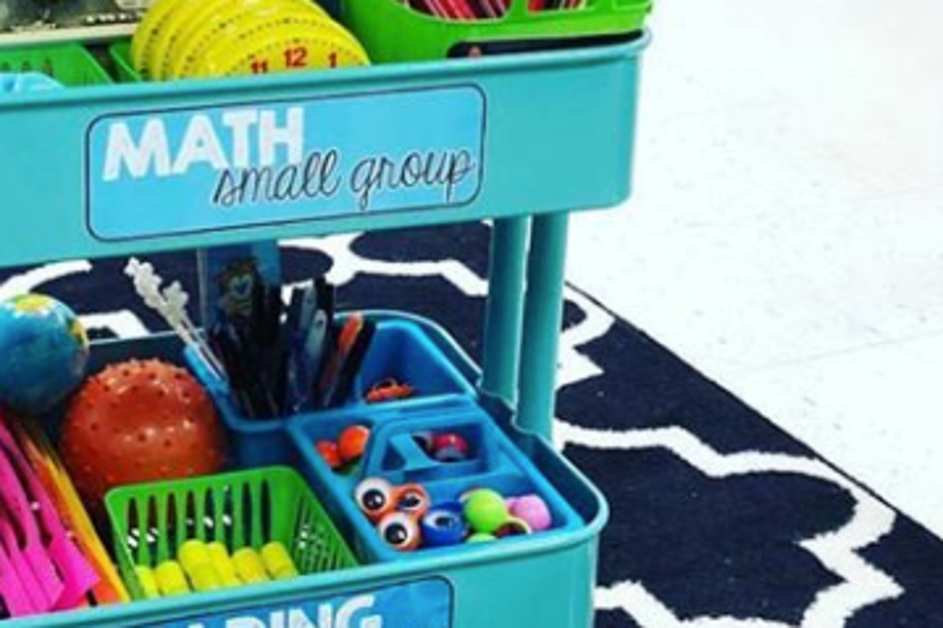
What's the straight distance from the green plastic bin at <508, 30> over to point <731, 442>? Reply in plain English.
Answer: About 0.72 m.
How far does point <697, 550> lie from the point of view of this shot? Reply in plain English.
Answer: Roughly 2.10 m.
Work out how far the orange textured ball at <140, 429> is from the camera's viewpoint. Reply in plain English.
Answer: About 1.82 m from the camera.
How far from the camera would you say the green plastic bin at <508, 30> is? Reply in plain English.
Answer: Close to 1.63 m.
